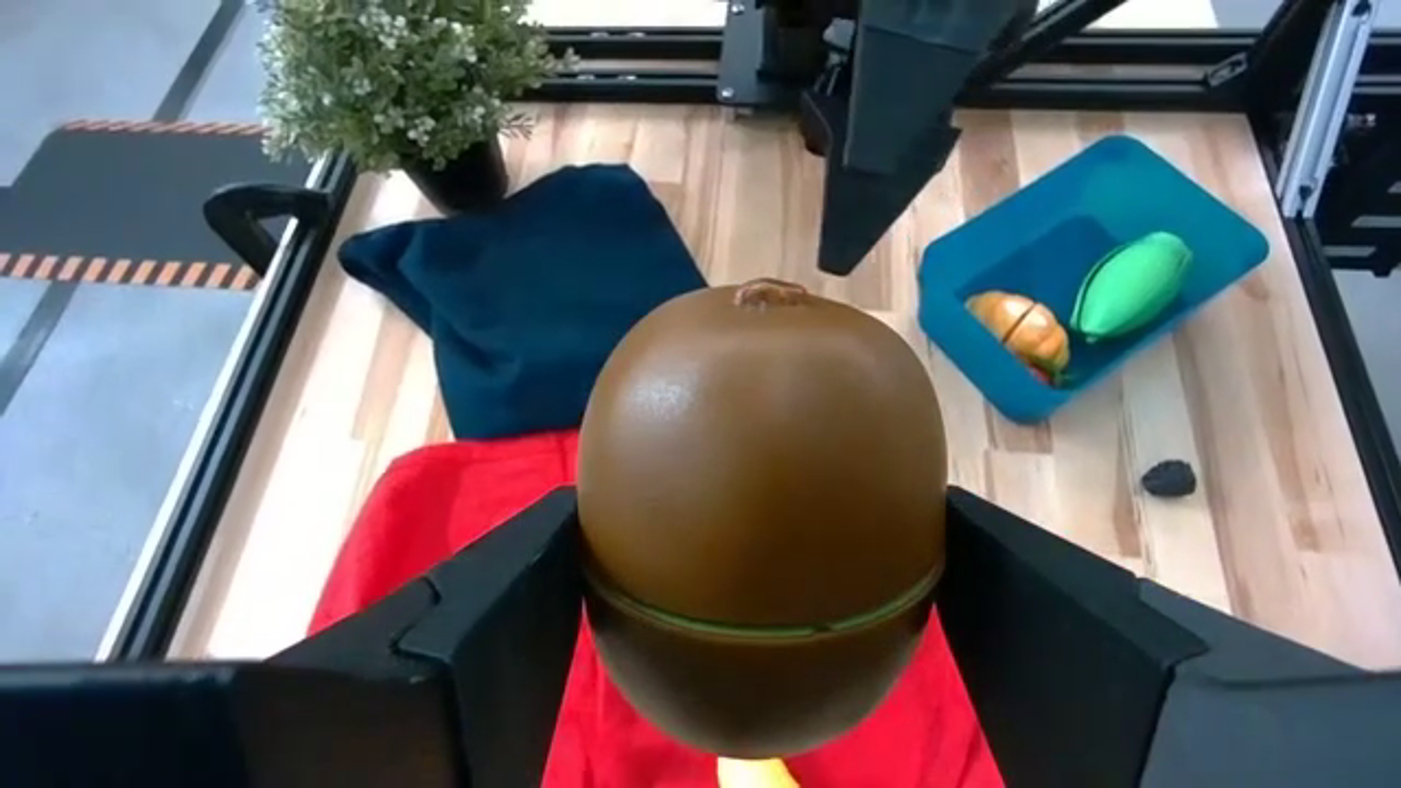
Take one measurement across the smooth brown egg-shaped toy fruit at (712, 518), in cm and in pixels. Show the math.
Physical span ≈ 4.6 cm
Edge pixels: (581, 518), (942, 518)
Apparent span = 942 − 581 = 361 px
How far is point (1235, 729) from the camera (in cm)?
5.3
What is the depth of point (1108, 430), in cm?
45.7
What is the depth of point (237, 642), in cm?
43.3
